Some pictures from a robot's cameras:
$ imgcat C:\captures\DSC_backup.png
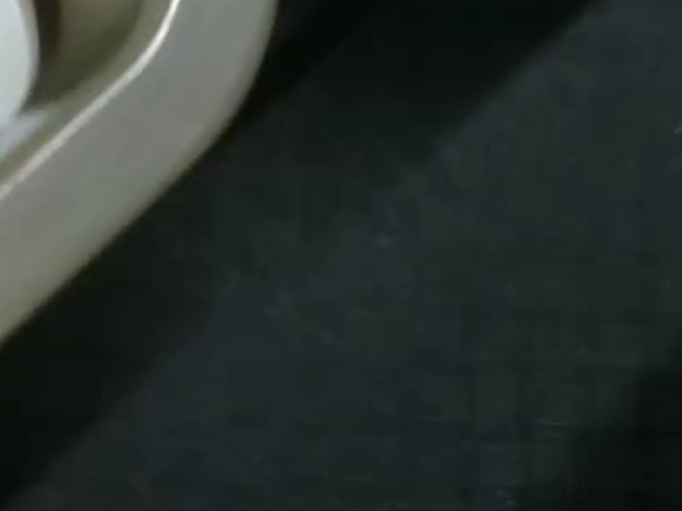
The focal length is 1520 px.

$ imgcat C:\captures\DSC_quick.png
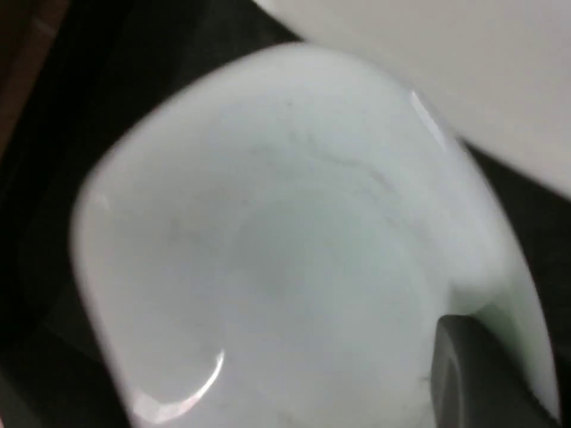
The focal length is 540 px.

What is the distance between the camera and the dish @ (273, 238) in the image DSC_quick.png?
Somewhere near 15.8 cm.
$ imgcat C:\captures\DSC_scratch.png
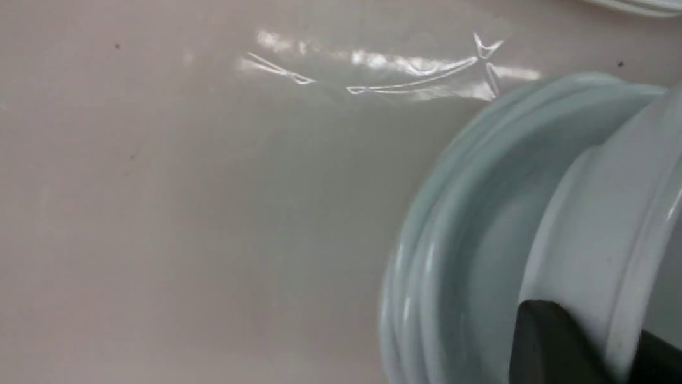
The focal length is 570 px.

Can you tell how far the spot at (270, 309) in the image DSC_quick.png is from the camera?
Roughly 16.3 cm from the viewpoint.
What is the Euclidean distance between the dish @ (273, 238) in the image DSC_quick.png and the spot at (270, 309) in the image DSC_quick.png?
Roughly 2.3 cm in a straight line.
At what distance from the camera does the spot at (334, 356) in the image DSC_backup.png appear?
Estimated at 25.2 cm.
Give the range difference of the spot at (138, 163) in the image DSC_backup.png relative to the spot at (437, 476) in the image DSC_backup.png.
Around -8.9 cm, I think.
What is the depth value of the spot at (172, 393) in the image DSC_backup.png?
24.6 cm or so.
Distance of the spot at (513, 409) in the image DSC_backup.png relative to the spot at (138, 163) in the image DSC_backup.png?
I'd say 11.1 cm.
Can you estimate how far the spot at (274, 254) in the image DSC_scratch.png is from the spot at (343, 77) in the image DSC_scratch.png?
About 5.9 cm apart.
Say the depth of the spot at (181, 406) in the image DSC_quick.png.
15.8 cm from the camera.
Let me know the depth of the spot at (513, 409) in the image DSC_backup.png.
Estimated at 25.6 cm.
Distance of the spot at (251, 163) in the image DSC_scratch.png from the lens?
It's about 17.4 cm away.
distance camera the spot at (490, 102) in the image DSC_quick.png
Looks like 14.4 cm.
